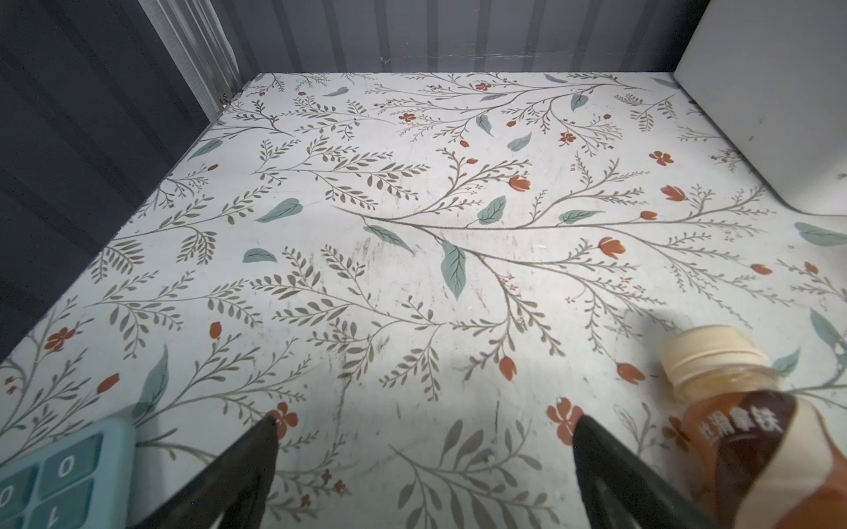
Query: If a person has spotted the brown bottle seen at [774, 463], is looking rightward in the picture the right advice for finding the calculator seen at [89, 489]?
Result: no
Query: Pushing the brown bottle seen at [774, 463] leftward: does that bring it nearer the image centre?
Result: yes
